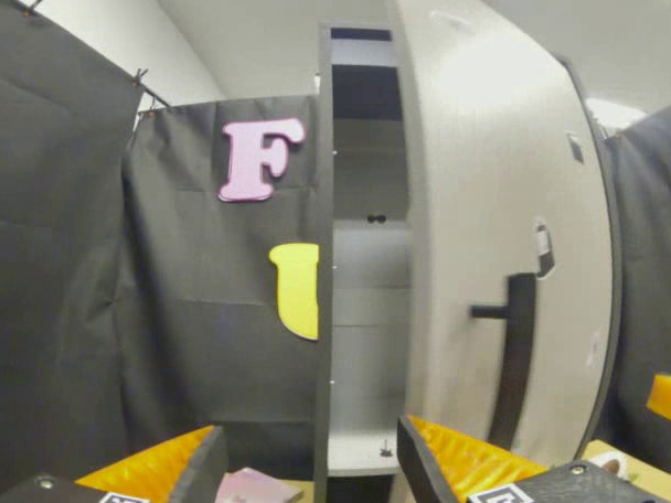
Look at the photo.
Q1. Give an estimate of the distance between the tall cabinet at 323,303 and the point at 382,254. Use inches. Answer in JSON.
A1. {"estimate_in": 12.5}

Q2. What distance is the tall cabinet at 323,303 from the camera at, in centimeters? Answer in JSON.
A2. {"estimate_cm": 36.2}

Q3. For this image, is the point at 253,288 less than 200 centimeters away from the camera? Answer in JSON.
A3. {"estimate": true}

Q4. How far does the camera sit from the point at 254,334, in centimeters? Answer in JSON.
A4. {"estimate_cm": 95.2}

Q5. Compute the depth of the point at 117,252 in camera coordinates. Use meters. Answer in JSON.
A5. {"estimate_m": 0.941}

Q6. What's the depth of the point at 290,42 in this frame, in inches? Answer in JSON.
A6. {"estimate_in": 88.3}

